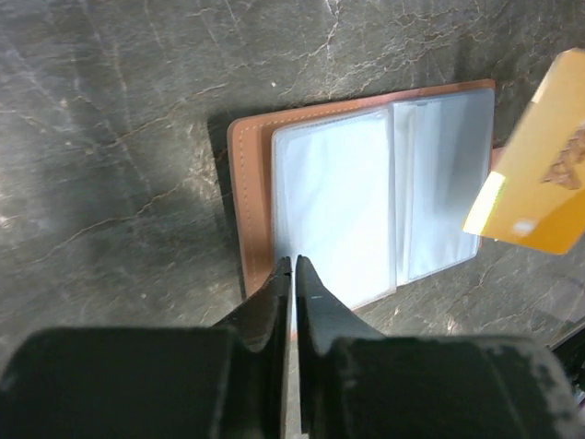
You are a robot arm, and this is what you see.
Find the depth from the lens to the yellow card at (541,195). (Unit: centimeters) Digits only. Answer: 16.2
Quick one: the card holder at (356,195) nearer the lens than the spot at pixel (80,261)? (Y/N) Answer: N
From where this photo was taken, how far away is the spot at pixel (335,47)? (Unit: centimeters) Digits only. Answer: 14.4
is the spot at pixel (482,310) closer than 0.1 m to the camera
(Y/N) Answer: N
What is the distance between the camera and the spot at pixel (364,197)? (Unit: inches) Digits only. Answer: 6.4
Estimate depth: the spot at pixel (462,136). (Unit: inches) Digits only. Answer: 7.3
